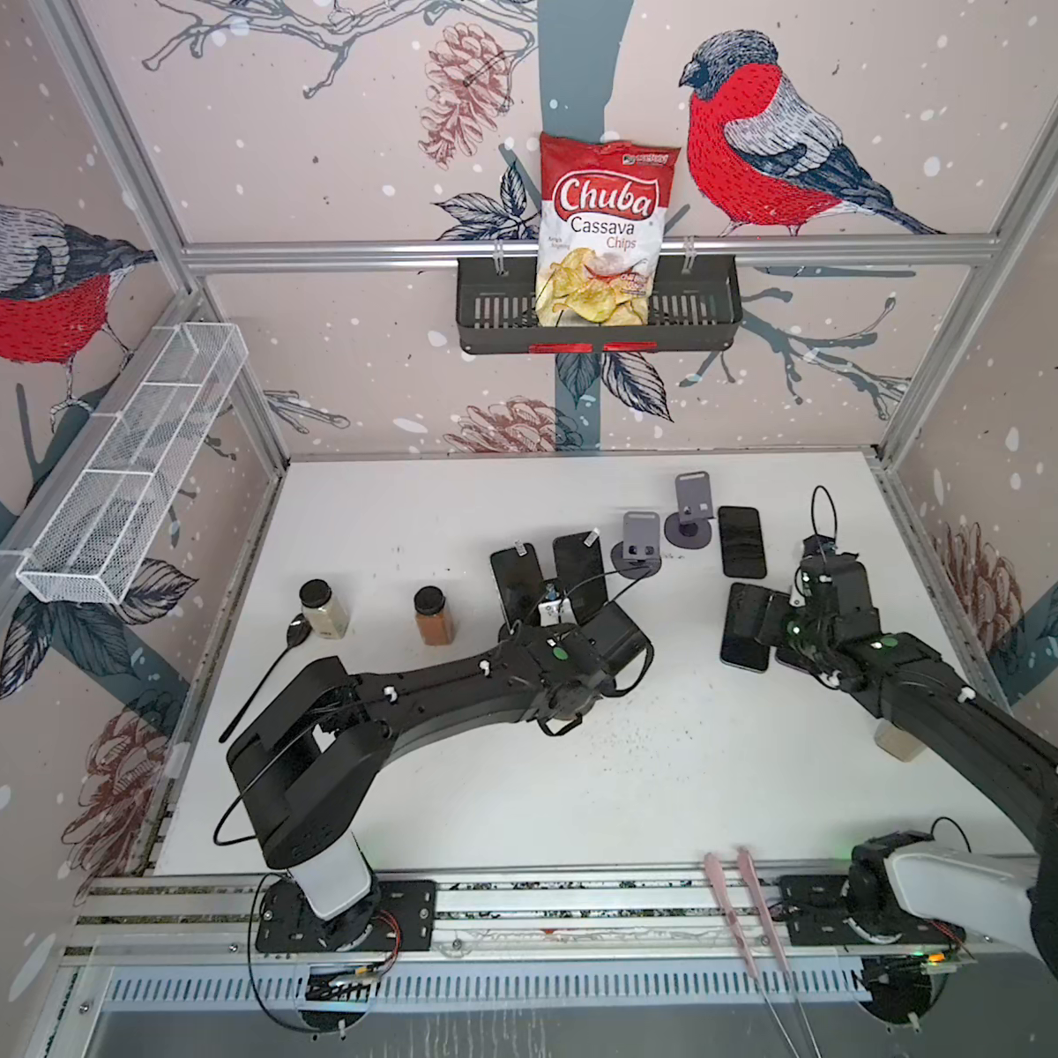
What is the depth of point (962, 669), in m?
0.96
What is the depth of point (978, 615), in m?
1.03
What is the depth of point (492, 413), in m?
1.22
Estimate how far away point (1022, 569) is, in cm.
95.6
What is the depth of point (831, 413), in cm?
122.0
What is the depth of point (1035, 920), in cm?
45.1
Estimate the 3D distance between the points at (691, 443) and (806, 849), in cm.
72.6
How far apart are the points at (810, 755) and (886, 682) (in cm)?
33.1
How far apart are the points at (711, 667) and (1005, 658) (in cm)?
44.9
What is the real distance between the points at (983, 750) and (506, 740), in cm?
56.9
